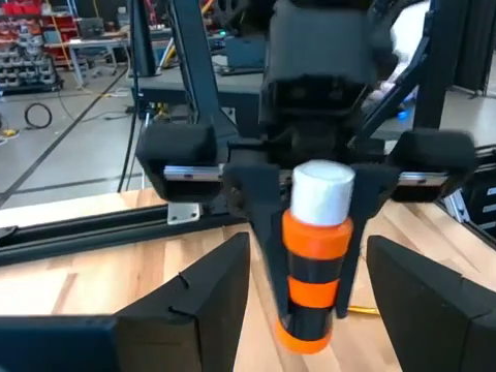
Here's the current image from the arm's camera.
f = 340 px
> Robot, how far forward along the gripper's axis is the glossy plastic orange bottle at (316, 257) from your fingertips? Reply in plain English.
The approach depth from the fingertips to the glossy plastic orange bottle at (316, 257) is about 0.035 metres.
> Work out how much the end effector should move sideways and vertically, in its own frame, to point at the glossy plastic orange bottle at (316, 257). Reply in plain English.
The sideways and vertical offset from the gripper's axis to the glossy plastic orange bottle at (316, 257) is 0.007 metres right and 0.025 metres down.
